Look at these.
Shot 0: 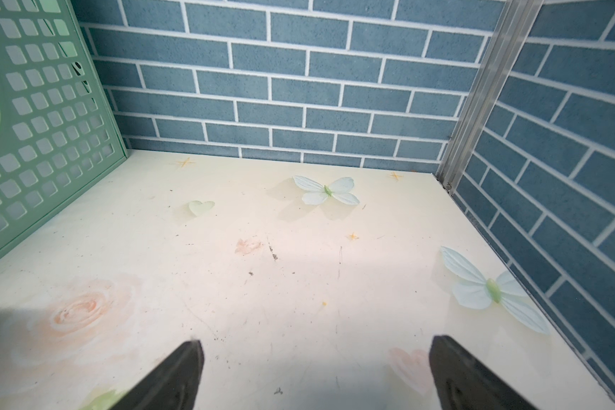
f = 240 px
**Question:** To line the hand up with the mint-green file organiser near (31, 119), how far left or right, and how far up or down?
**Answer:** left by 30.9 cm, up by 5.3 cm

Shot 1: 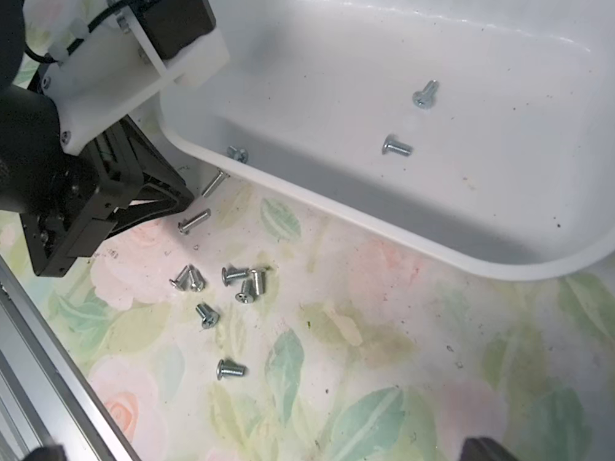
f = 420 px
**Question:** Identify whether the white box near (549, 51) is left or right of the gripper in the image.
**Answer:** right

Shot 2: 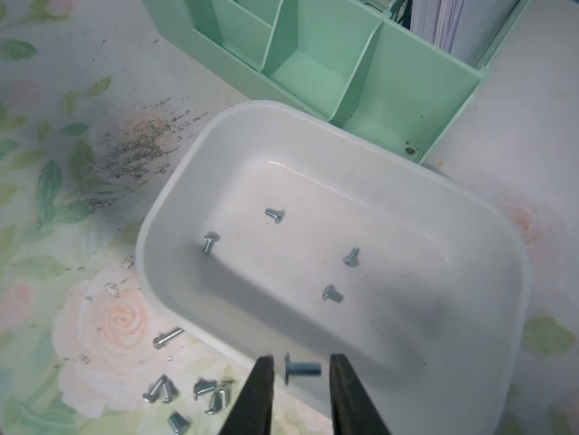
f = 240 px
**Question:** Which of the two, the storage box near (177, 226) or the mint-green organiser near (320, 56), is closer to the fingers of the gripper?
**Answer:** the storage box

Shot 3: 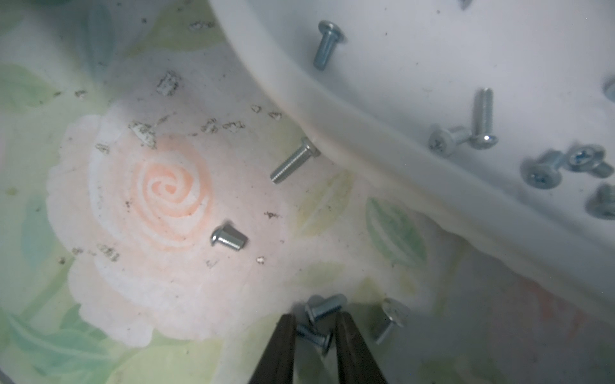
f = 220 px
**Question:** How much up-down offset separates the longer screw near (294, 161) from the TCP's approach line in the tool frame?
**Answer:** up by 5.7 cm

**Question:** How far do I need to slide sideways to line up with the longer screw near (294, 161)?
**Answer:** left by 0.7 cm

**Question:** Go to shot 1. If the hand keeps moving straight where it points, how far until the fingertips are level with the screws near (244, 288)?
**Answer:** 15.8 cm

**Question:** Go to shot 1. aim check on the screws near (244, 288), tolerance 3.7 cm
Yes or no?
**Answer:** no

